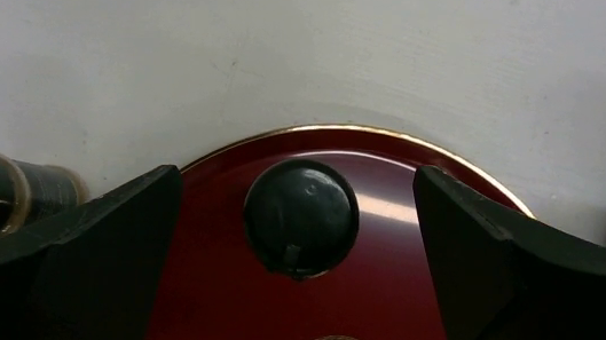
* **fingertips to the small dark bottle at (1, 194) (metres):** 0.103
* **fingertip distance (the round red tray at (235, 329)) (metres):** 0.137
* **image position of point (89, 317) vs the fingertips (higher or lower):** lower
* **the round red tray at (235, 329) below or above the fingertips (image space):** below
